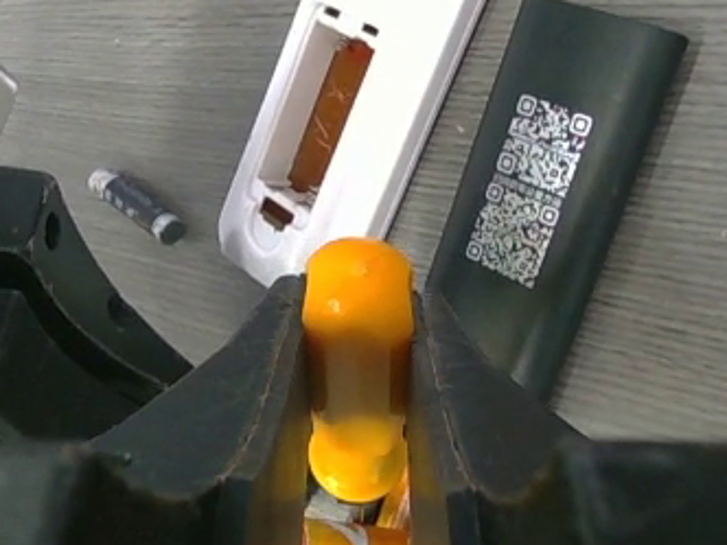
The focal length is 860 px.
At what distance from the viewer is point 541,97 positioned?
0.617 feet

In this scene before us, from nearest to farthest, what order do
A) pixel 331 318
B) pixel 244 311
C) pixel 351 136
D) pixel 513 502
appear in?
pixel 513 502, pixel 331 318, pixel 351 136, pixel 244 311

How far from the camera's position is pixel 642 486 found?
0.033 metres

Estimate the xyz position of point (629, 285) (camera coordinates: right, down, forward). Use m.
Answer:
(0.060, 0.003, 0.194)

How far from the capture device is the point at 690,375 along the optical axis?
0.614 ft

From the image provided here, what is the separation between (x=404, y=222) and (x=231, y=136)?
0.070 metres

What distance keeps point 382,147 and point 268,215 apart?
42 mm

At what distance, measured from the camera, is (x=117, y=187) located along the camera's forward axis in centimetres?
28.8

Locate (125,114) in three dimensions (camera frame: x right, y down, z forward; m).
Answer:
(-0.083, -0.055, 0.297)

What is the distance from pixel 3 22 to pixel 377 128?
20.9 cm

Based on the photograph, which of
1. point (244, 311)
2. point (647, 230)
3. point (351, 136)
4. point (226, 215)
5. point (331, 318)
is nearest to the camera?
point (331, 318)

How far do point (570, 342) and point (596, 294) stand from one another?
14 mm

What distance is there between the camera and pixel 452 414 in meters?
0.087

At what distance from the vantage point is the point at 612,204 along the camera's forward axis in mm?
185

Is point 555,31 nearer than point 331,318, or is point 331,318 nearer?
point 331,318

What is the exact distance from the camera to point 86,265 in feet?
0.619

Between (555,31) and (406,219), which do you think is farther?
(406,219)

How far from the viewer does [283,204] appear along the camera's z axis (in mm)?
228

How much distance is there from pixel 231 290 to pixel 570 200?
121 mm

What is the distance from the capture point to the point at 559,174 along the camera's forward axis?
187 mm

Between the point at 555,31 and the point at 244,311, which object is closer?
the point at 555,31

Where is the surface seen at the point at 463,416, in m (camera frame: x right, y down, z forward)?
(0.010, 0.014, 0.087)

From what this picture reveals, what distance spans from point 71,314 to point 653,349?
0.413ft
